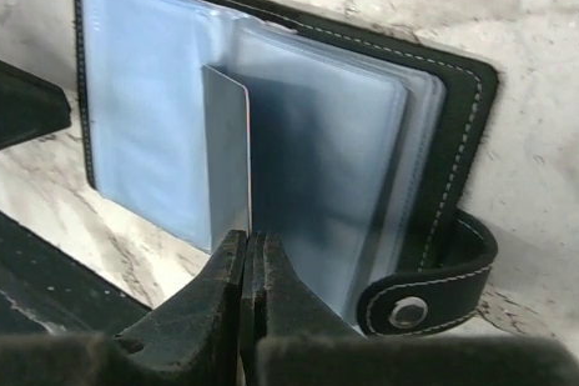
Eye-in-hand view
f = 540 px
Laterally, the card holder at x=388, y=216 lies away from the gripper tips by 3.9cm to the right.
The z-distance from the camera to the card holder at x=388, y=216 is 15.8cm.
